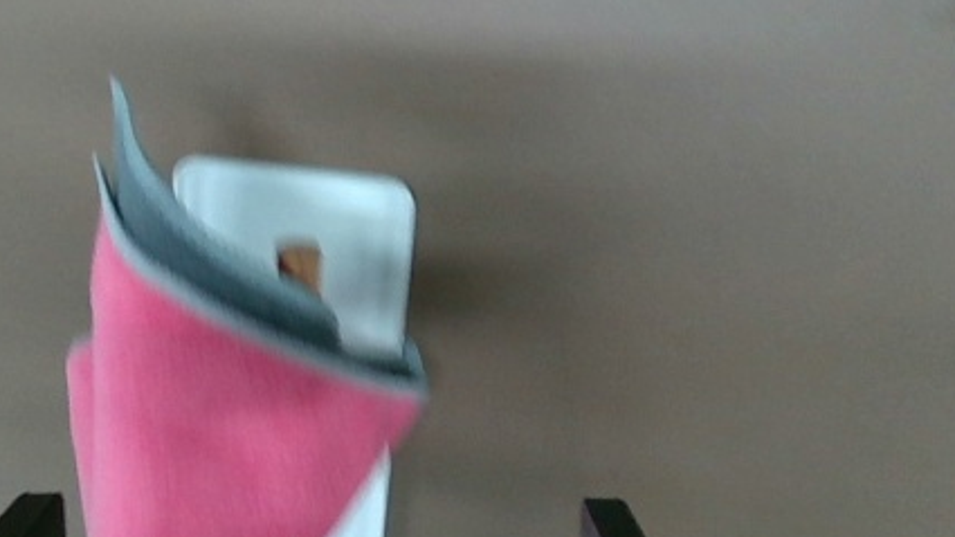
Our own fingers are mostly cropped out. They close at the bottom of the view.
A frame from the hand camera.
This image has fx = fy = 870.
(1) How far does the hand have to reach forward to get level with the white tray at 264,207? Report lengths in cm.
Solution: about 22.2 cm
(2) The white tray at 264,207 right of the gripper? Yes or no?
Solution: no
